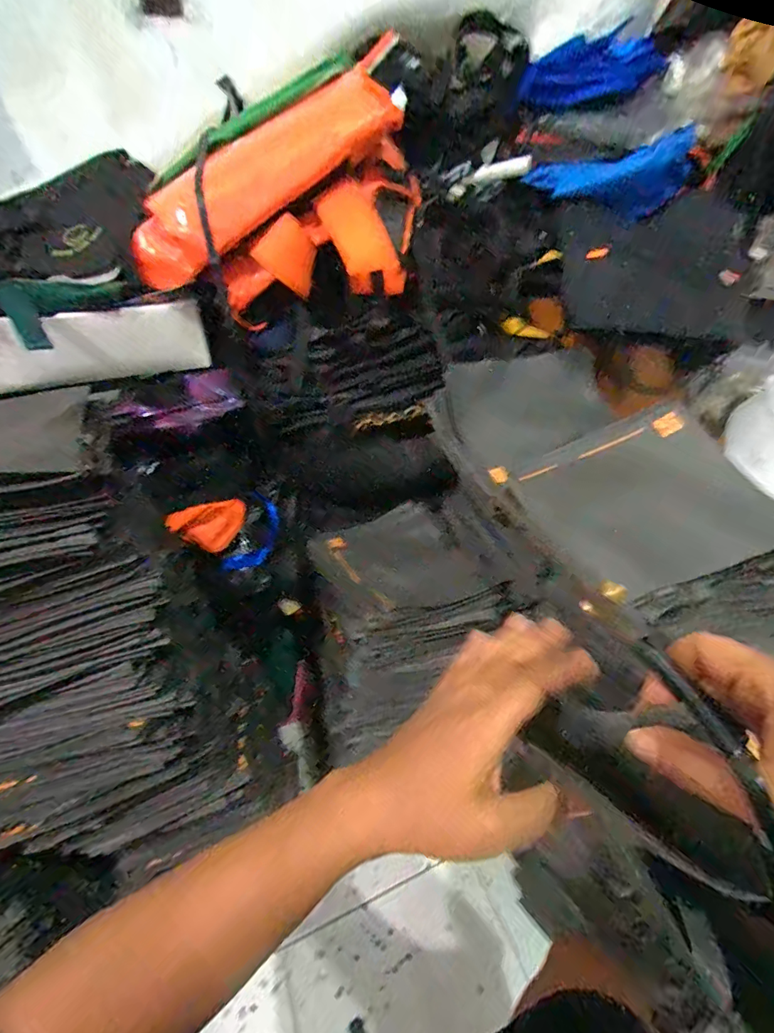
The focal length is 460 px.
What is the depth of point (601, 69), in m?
0.95
